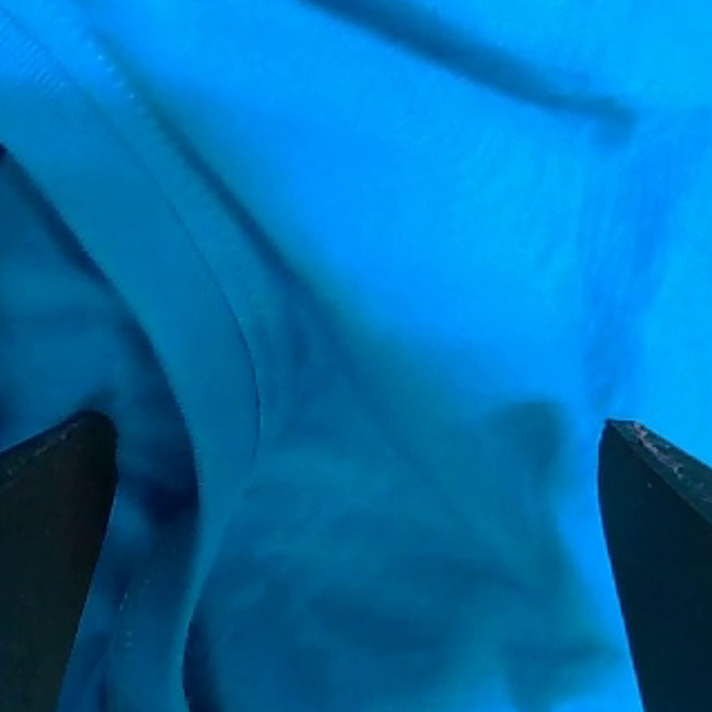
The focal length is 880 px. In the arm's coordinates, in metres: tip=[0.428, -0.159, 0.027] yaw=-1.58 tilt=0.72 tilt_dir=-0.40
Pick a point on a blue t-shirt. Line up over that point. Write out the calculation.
Blue t-shirt: pixel (357, 143)
Where the gripper would land: (340, 426)
Error right in the image ~ 0.004 m
Error up in the image ~ 0.049 m
Image right, in the arm's axes = (cos(yaw), sin(yaw)) = (cos(-1.58), sin(-1.58)) = (-0.009, -1.000)
Image up, in the arm's axes = (-sin(yaw), cos(yaw)) = (1.000, -0.009)
Move = error right * image right + error up * image up = 0.004 * (-0.009, -1.000) + 0.049 * (1.000, -0.009) = (0.049, -0.004) m
Goal = tip + move = (0.428, -0.159) + (0.049, -0.004) = (0.477, -0.163) m
Length of the move = sqrt(0.049**2 + (-0.004)**2) = 0.049 m
Already lined up (within 0.02 m)? 0.049 >= 0.02, so no
